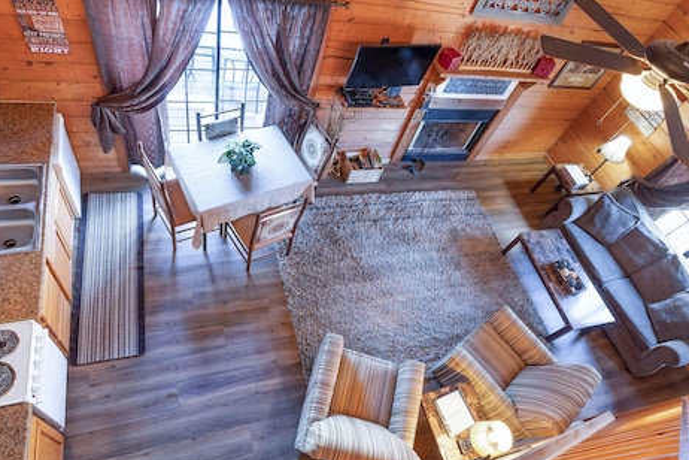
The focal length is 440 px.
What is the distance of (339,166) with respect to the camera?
5123 millimetres

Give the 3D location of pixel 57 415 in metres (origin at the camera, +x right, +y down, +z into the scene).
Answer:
(-1.80, 1.17, 2.73)

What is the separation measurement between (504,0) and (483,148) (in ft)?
6.96

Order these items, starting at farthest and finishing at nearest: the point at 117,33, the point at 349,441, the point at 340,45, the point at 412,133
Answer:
the point at 412,133 > the point at 340,45 > the point at 117,33 > the point at 349,441

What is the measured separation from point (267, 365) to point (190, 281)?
1056mm

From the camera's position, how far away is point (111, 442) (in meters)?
2.98

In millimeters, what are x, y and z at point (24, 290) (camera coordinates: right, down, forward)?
(-1875, 356, 2557)

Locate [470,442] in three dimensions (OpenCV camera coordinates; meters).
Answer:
(0.87, 1.46, 2.99)

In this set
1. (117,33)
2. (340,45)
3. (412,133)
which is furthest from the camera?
(412,133)

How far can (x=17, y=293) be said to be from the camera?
2.53m

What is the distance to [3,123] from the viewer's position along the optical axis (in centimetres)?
330

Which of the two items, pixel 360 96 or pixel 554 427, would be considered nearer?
pixel 554 427

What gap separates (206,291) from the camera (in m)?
3.89

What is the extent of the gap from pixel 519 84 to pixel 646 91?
3.11 meters

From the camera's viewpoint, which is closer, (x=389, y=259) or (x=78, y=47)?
(x=78, y=47)

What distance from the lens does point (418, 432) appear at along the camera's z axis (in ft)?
11.7

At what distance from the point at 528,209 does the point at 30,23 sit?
5318 millimetres

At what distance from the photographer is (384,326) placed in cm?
403

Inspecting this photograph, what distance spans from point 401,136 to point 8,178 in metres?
3.78

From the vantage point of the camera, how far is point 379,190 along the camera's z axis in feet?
17.0

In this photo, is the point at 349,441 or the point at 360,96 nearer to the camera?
the point at 349,441

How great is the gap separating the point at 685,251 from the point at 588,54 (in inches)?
153

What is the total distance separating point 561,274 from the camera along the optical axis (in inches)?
171
